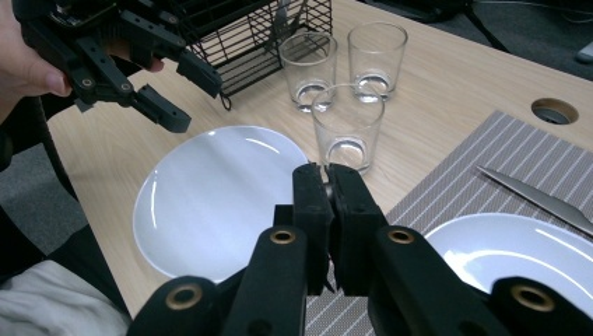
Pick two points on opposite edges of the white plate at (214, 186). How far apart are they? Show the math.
True span ~ 20.0 cm
Opposite edges: (159, 271), (265, 129)
Span in the image = sqrt((265 - 159)**2 + (271 - 129)**2) = 177 px
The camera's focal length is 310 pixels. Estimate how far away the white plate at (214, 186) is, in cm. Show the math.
Depth = focal length * true span / span in the image = 310 * 20.0 / 177 = 35.0 cm
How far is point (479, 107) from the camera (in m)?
0.401
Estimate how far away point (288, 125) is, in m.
0.422
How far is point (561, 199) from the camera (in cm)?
30.8
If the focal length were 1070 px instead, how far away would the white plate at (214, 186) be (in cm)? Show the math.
Depth = focal length * true span / span in the image = 1070 * 20.0 / 177 = 120.9 cm
